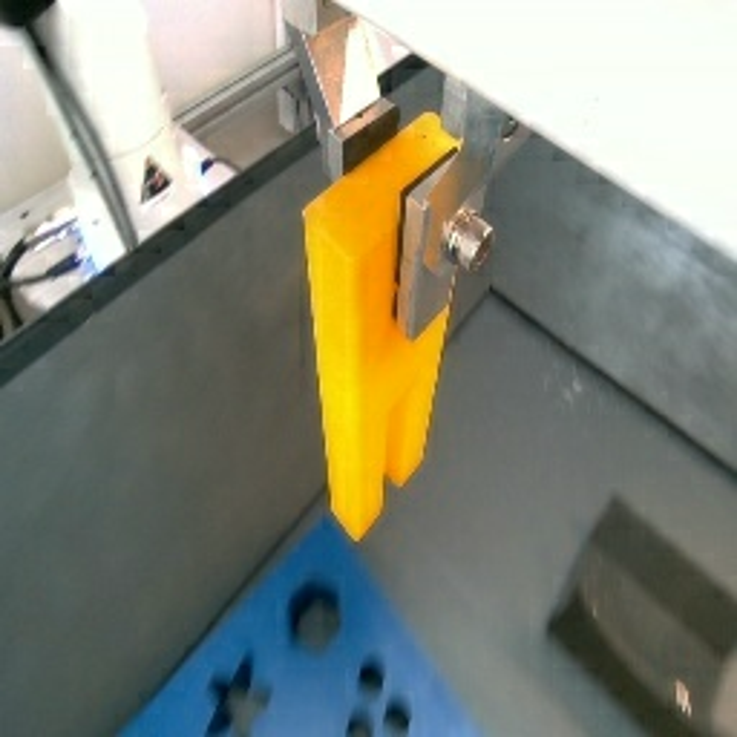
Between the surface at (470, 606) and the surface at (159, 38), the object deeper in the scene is the surface at (159, 38).
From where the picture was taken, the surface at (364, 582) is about 351 mm away.
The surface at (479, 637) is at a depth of 379 mm.
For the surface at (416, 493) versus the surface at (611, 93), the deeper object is the surface at (416, 493).
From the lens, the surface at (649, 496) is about 437 mm away.
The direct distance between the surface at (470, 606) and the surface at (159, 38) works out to 802 mm.
